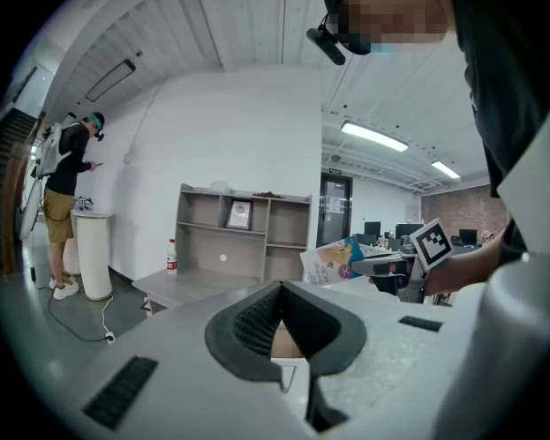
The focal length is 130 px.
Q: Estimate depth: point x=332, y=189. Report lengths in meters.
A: 3.739 m
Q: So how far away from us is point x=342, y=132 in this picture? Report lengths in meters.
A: 2.024 m
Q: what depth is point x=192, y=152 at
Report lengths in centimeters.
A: 88.4 cm
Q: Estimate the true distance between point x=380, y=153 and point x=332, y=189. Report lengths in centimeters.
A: 164.8 cm
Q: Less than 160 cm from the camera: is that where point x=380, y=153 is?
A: Nope
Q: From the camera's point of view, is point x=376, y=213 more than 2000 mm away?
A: Yep
